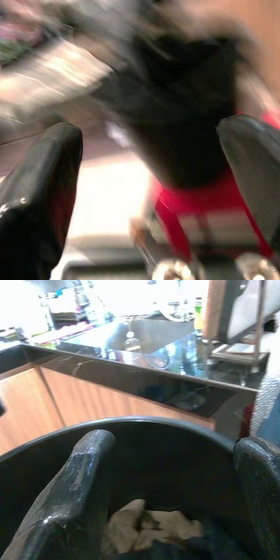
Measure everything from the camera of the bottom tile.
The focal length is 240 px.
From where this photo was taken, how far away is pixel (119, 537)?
299 mm

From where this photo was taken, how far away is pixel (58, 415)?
1228 mm

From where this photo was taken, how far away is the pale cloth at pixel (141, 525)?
318 mm

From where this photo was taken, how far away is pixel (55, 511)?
58 mm

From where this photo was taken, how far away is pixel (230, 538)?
233 mm

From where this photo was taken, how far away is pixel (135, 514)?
320 mm

